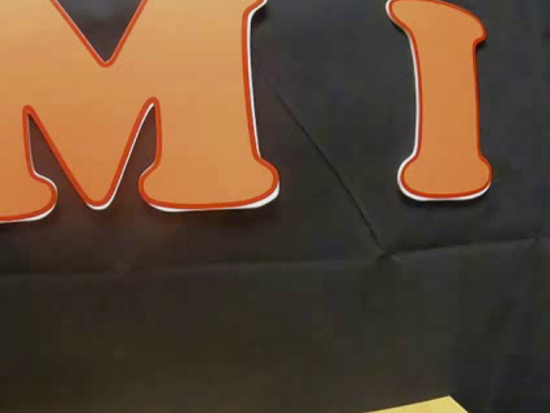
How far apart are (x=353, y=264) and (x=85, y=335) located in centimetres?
35.8

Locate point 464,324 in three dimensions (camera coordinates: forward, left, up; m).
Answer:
(0.582, -0.306, -0.190)

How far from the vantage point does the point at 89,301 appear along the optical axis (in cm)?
46.1

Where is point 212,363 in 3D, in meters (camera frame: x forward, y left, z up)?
(0.511, 0.075, -0.234)

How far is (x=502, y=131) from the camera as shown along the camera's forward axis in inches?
21.24

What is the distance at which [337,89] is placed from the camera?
0.483m

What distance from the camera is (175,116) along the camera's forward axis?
0.446 m

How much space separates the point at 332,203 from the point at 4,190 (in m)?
0.392

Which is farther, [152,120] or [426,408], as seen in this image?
[426,408]

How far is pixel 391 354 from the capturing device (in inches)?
22.23

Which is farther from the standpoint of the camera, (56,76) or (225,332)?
(225,332)

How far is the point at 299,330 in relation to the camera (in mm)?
525

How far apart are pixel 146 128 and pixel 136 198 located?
0.296ft

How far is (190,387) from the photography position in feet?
1.680

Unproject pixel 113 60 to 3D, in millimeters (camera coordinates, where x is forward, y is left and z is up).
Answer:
(421, 170, 192)

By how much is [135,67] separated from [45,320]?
37.5 cm

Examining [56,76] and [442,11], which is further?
[442,11]

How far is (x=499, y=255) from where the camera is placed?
1.873ft

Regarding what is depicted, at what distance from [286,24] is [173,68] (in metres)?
0.150

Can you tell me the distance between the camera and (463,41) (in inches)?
20.06

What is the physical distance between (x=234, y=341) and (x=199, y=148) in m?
0.277
